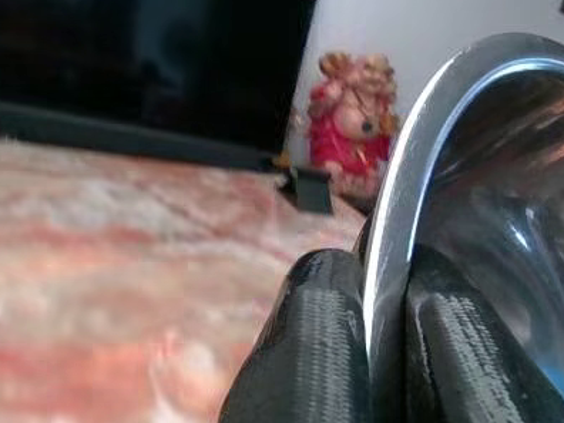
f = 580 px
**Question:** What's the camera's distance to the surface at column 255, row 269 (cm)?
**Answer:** 62.3 centimetres from the camera.

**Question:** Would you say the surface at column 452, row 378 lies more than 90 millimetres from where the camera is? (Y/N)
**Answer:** N.

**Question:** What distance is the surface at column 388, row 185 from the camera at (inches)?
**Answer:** I'd say 3.5 inches.

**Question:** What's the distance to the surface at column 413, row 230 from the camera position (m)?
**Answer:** Depth: 0.085 metres.

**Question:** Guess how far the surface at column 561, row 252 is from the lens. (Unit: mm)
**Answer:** 174 millimetres, roughly.

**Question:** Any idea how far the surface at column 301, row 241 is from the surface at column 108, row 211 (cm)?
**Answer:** Just about 23.6 centimetres.

